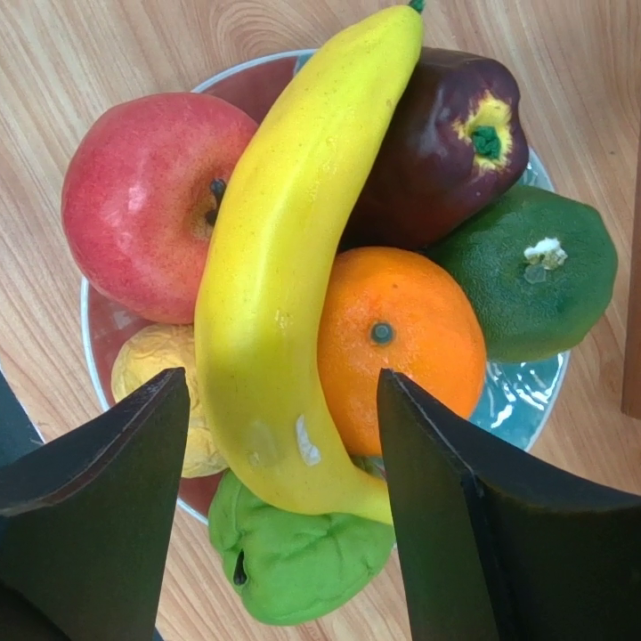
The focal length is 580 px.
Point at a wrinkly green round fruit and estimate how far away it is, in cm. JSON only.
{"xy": [530, 259], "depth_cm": 21.2}
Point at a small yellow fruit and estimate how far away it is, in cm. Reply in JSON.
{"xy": [158, 348], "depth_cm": 19.8}
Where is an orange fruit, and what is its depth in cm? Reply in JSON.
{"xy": [400, 323], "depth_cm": 17.7}
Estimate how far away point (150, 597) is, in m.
0.109
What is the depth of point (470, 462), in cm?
8.5
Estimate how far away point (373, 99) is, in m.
0.155
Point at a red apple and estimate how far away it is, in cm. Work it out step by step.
Location: (162, 145)
Endpoints: (112, 298), (180, 92)
Span in the image = sqrt((180 - 112)^2 + (298 - 92)^2) = 217 px
Actual span: about 6.8 cm
Distance = focal length * actual span / span in the image = 580 * 6.8 / 217 = 18.2 cm
